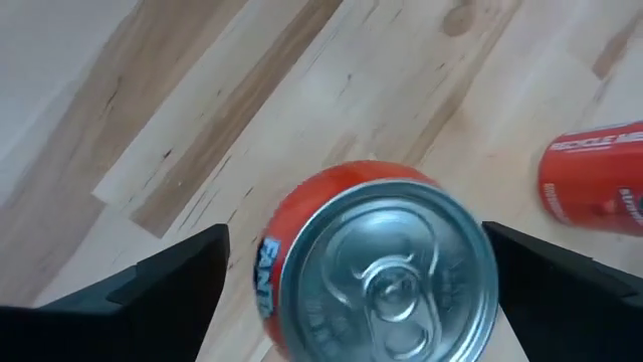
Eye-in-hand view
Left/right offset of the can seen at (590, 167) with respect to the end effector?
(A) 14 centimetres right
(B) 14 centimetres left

A

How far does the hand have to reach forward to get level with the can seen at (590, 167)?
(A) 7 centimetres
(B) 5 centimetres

A

